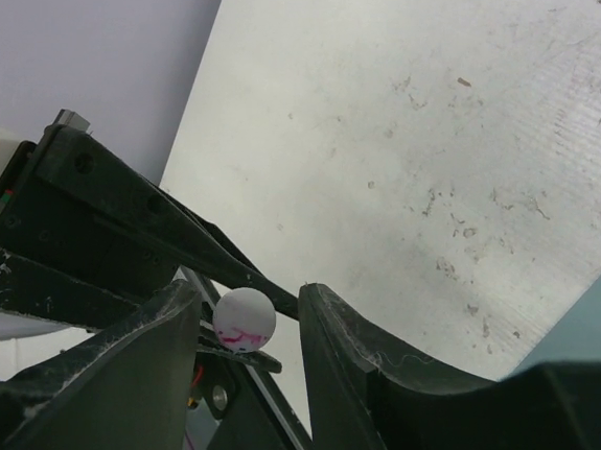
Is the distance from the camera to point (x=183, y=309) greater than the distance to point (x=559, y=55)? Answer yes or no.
No
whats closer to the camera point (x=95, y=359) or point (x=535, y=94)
Point (x=95, y=359), I think.
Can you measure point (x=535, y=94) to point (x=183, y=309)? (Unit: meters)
About 0.294 m, straight-line.
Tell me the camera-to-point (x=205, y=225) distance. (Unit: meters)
It's roughly 0.214 m from the lens.
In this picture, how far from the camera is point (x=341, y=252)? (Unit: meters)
About 0.433 m from the camera.
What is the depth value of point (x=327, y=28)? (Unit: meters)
Depth: 0.459 m.
